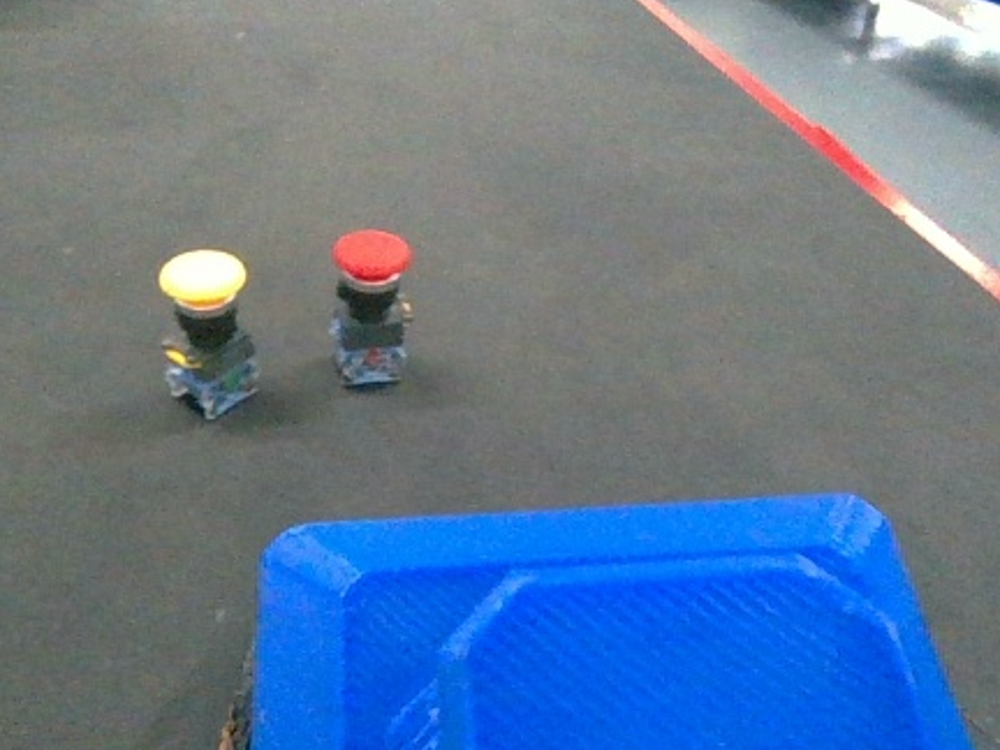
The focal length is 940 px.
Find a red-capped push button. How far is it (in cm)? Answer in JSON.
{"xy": [371, 302], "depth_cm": 47.0}
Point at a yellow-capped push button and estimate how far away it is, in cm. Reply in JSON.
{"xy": [207, 329], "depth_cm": 44.2}
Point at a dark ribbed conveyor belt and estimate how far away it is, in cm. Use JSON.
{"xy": [670, 225], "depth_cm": 69.5}
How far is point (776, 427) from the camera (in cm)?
50.7
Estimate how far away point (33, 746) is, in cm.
32.9
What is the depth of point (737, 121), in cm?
87.8
